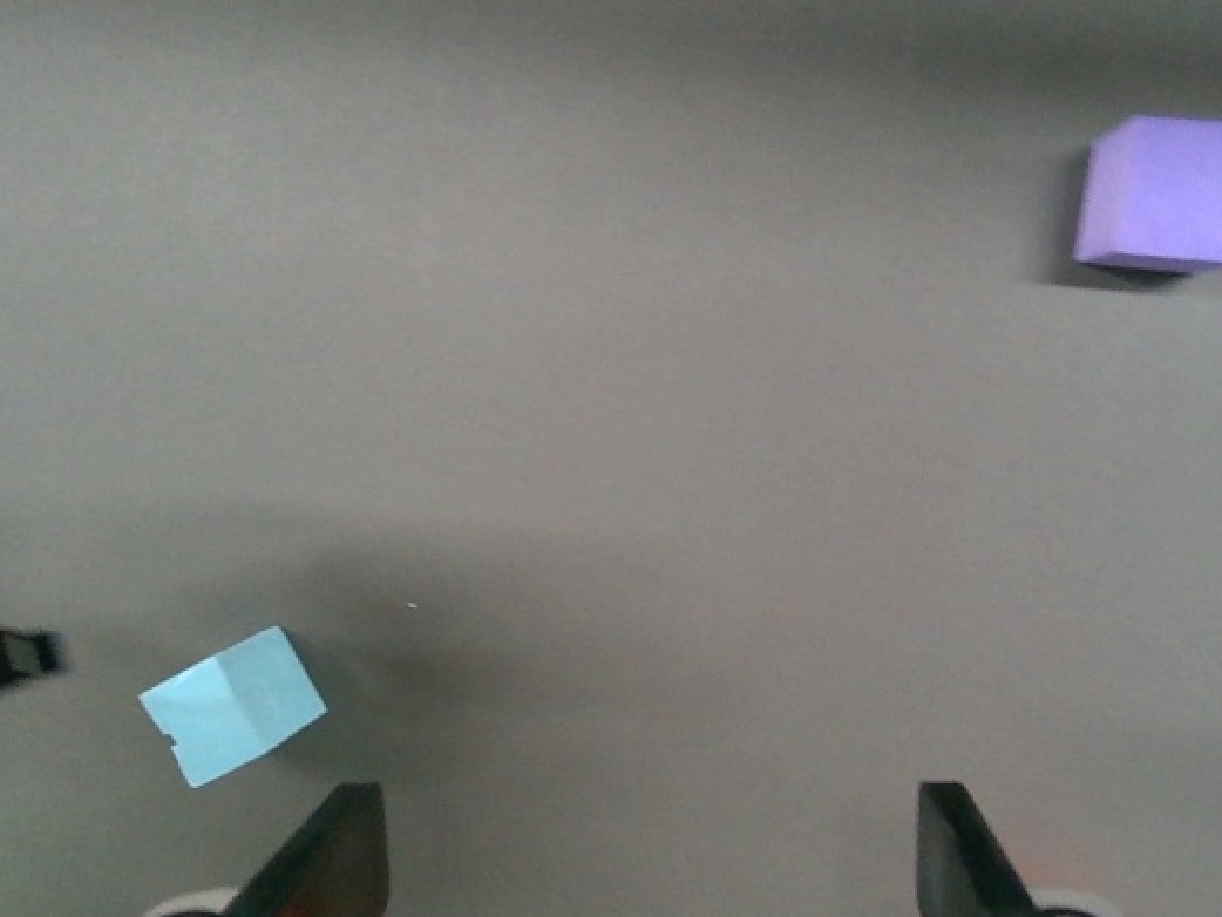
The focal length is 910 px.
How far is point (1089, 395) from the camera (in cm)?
47.8
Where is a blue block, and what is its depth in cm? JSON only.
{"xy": [247, 700], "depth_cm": 51.9}
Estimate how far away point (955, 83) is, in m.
0.460
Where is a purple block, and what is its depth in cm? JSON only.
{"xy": [1180, 186], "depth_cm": 40.5}
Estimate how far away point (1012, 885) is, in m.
0.116
